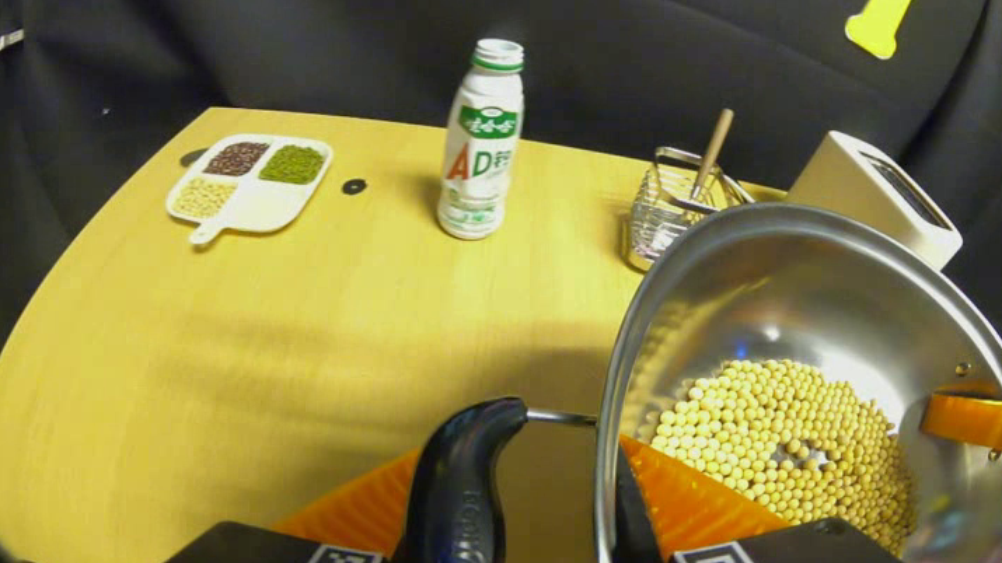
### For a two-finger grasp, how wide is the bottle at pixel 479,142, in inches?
2 in.

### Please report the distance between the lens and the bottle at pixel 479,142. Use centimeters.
35 cm.

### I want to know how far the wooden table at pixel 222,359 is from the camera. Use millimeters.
271 mm.

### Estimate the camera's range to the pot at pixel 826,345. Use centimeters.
22 cm.

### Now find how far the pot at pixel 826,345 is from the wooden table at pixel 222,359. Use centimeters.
42 cm.

